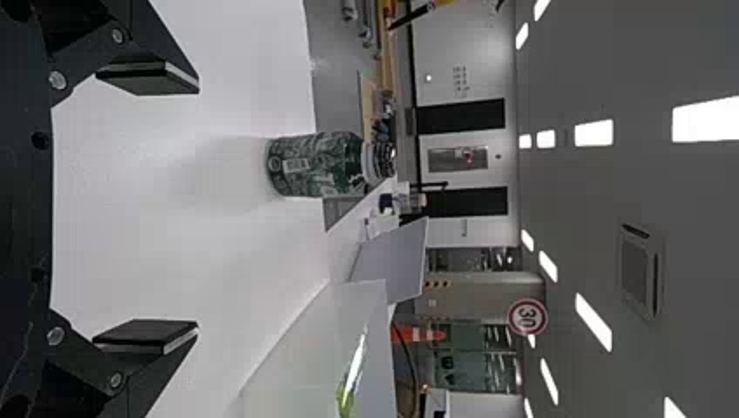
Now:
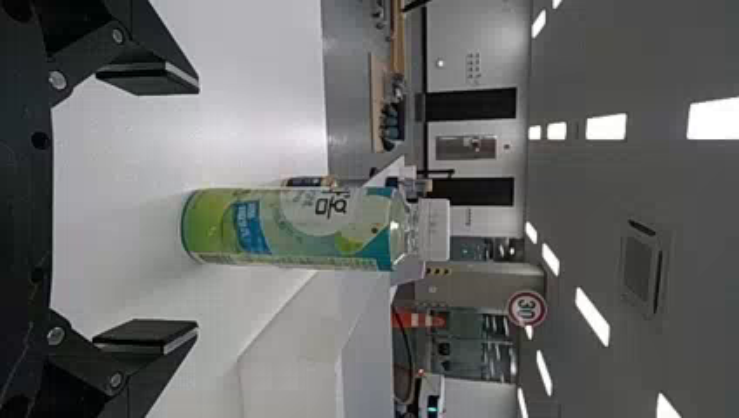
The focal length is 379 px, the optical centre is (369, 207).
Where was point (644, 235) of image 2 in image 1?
[638, 239]
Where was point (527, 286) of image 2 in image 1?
[526, 294]
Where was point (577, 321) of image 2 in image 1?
[579, 327]
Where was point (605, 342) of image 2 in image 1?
[608, 347]
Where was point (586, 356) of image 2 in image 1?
[590, 362]
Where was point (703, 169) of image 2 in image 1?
[690, 171]
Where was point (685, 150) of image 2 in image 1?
[672, 153]
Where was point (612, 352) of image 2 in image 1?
[615, 357]
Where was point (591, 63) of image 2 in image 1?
[575, 72]
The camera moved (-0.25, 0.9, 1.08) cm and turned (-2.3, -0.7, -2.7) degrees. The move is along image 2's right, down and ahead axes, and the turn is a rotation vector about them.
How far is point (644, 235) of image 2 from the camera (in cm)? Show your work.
Match in image 1: (638, 239)
Lens distortion: small
With the camera's turn undone = (638, 239) rotated by (2.3, 0.7, 2.7) degrees = (643, 237)
Disparity in y = 237 − 235 = 2 px, too small to triangulate
Depth by eye ≈ 359.7 cm
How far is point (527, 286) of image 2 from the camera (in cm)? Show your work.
Match in image 1: (526, 294)
Lens distortion: small
With the camera's turn undone = (526, 294) rotated by (2.3, 0.7, 2.7) degrees = (526, 286)
Disparity in x = 526 − 527 = -1 px, too small to triangulate
Depth by eye ≈ 790.8 cm
